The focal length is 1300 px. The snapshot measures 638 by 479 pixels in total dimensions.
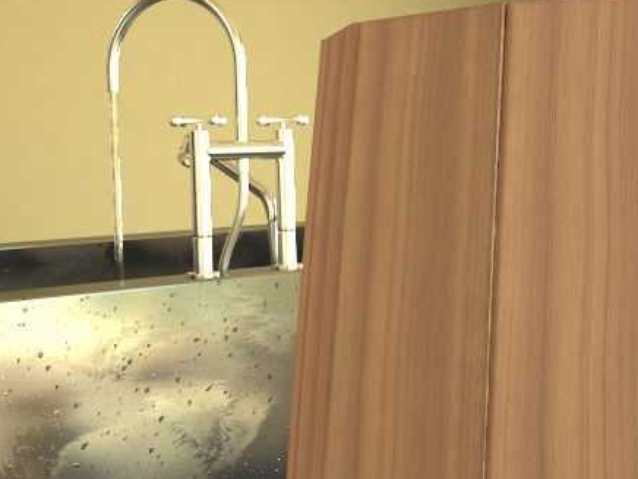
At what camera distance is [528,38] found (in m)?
0.27

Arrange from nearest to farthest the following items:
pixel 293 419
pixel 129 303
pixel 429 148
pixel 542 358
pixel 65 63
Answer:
pixel 542 358
pixel 429 148
pixel 293 419
pixel 129 303
pixel 65 63

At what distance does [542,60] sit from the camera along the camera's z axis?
267 mm

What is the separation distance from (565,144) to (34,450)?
164 cm

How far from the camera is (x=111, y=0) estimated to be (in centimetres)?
564

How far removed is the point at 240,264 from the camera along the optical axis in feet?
10.5

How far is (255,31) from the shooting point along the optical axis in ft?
20.1

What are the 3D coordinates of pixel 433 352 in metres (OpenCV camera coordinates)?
(0.02, 0.02, 0.28)

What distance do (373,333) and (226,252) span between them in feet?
5.92

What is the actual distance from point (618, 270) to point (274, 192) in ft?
19.6

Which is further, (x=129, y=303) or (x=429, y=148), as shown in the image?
(x=129, y=303)

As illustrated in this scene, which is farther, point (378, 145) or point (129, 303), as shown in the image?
point (129, 303)

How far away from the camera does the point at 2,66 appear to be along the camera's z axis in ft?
17.5

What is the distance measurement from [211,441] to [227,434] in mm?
31

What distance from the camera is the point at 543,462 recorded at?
0.86 ft

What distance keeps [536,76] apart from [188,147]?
1967 millimetres

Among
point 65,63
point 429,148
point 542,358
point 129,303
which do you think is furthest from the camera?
point 65,63

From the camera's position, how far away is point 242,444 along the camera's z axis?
2.03 metres

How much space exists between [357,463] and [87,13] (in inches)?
215

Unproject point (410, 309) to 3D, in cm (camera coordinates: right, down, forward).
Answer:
(2, 2, 29)

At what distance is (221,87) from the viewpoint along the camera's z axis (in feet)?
19.7

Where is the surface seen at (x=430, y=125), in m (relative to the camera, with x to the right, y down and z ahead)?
(0.02, -0.03, 0.28)
